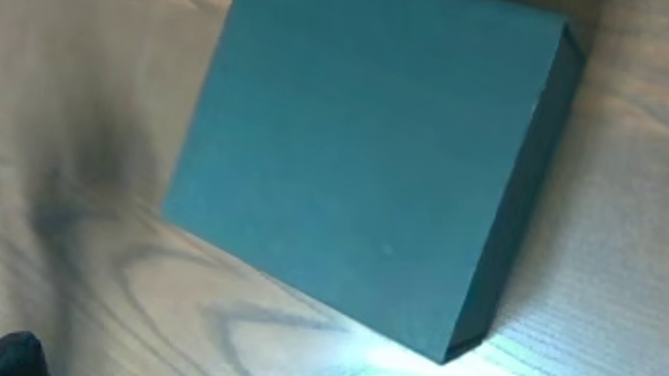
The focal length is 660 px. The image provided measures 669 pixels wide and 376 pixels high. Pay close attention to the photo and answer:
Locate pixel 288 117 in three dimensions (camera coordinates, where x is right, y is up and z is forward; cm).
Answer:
(-2.6, 4.1, 38.3)

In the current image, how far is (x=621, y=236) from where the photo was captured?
1.216 ft

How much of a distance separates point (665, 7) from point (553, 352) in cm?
20.9

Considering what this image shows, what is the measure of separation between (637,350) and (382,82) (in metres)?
0.203

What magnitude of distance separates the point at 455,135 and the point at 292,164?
9.7 centimetres

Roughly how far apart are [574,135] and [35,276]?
0.469 meters

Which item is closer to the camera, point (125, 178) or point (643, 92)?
point (643, 92)

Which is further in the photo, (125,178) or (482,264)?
(125,178)

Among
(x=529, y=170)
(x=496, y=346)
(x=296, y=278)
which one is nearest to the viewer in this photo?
(x=529, y=170)

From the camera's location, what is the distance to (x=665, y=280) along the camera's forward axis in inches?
14.12

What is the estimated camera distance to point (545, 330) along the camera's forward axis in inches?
15.27

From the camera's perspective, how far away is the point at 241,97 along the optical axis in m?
0.400

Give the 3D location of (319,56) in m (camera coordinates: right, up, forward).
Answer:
(-0.008, 0.076, 0.375)

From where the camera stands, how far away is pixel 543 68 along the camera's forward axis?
1.034 feet

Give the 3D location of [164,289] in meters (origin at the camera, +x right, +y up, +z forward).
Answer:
(-0.132, -0.078, 0.527)

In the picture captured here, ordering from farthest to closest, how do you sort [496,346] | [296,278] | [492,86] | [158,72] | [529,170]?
[158,72]
[496,346]
[296,278]
[529,170]
[492,86]

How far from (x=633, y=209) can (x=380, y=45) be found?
0.556ft

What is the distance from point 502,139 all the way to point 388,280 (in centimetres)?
9.3

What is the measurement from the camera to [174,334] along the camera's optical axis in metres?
0.520

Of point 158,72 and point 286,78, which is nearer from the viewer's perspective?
point 286,78

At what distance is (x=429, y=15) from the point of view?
0.345m

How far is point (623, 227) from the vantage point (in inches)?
14.59

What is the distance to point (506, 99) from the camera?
323 millimetres
